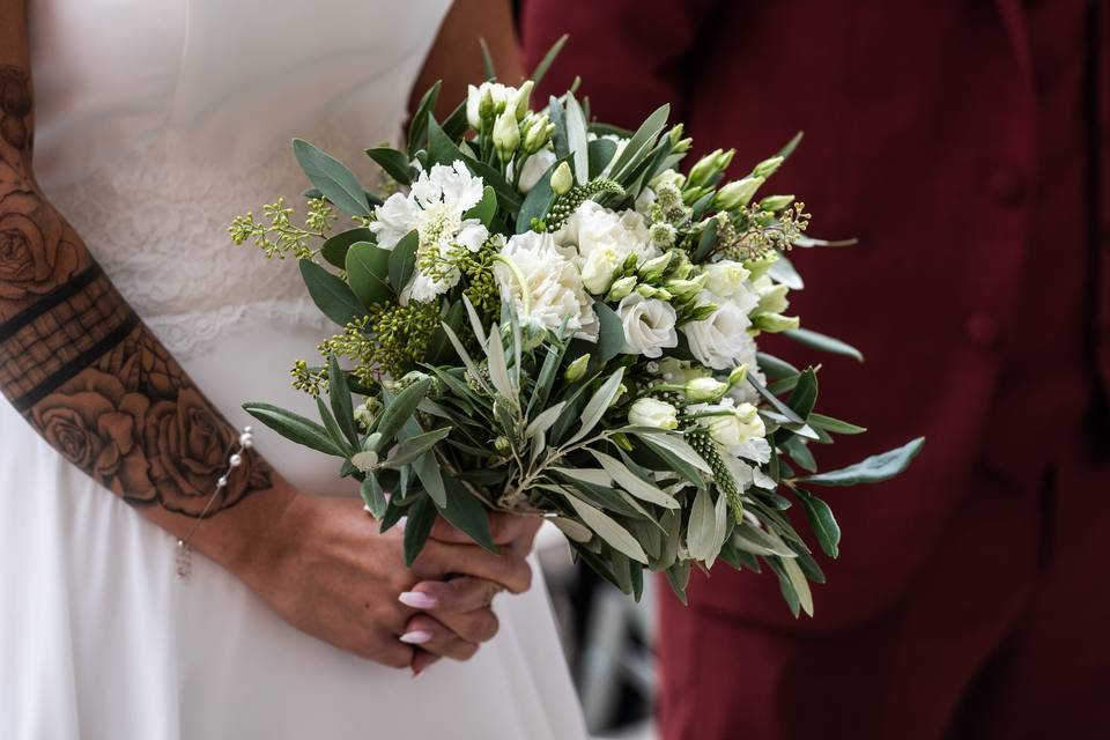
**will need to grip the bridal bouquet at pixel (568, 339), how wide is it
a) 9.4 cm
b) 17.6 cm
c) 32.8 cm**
c

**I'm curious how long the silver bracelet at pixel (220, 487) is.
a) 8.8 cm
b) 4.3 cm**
a

